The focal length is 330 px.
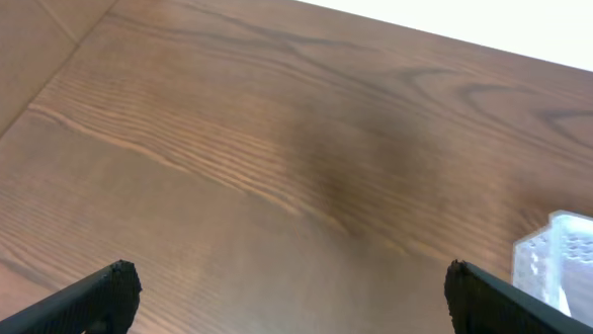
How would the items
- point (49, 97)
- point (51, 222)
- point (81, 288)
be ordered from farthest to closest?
1. point (49, 97)
2. point (51, 222)
3. point (81, 288)

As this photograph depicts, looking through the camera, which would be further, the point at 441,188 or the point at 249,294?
the point at 441,188

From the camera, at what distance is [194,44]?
20.70 inches

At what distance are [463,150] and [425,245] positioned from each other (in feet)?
0.466

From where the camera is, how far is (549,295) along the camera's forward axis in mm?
288

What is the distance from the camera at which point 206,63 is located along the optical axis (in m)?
0.508

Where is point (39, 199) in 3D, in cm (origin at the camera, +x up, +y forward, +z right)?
(-4.4, 42.3, -34.0)

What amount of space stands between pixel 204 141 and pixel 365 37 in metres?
0.298

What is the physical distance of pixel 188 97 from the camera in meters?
0.483

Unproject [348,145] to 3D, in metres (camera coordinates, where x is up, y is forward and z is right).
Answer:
(0.029, 0.444, 0.069)

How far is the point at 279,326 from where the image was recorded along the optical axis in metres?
0.357

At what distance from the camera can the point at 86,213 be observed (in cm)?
41.5

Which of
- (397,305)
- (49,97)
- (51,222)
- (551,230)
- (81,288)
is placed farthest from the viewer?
(49,97)

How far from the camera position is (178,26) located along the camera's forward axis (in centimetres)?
54.3

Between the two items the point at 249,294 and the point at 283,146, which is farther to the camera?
the point at 283,146

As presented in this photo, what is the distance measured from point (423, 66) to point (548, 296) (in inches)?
13.15

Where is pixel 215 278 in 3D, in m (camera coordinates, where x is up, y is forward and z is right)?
(-0.129, 0.378, -0.094)

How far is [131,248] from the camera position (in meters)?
0.395

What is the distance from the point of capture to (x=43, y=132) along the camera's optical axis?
1.528 ft

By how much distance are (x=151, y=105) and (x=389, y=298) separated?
1.348 ft

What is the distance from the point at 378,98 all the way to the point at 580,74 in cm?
29.4

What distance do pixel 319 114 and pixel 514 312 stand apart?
40.9 centimetres

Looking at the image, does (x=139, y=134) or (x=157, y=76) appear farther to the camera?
(x=157, y=76)
